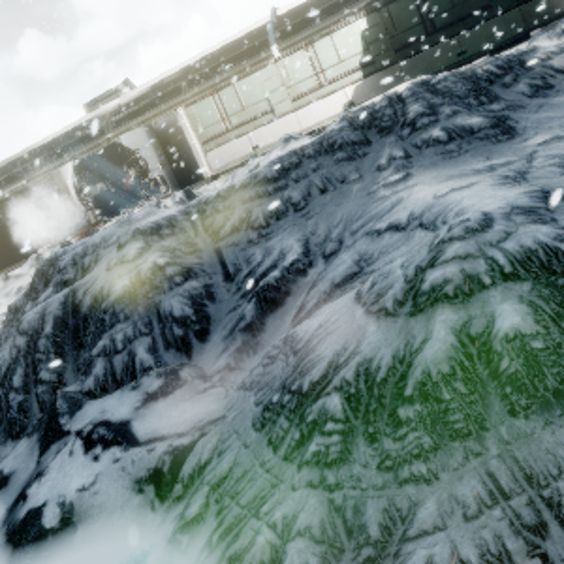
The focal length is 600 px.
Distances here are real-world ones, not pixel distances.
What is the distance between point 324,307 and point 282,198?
7.83 feet

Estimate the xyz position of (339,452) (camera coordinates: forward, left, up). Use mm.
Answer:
(2680, -239, -750)

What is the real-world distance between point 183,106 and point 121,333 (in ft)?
59.9

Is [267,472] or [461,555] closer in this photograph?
[461,555]

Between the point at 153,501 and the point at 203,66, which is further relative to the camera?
the point at 203,66

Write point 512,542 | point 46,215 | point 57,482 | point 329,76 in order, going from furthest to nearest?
point 46,215 > point 329,76 > point 57,482 > point 512,542

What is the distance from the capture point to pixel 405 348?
112 inches

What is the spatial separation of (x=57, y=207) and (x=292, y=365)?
23050 millimetres

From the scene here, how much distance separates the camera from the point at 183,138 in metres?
22.2

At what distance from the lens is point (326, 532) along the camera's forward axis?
2.50m

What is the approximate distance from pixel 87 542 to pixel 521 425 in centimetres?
254

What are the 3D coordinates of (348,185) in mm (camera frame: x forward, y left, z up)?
(5622, -578, 882)

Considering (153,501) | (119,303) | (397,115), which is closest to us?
(153,501)

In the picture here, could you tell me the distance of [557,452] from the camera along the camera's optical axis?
91.8 inches

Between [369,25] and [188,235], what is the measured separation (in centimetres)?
1597

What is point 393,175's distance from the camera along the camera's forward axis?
17.4 ft

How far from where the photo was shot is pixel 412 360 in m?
2.77

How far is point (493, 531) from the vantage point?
220cm

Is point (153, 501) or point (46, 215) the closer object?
point (153, 501)

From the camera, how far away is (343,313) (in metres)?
3.47

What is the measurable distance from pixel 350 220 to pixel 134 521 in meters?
2.90

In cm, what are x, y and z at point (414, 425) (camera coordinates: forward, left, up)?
(255, -53, -59)

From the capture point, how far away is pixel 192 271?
5558mm
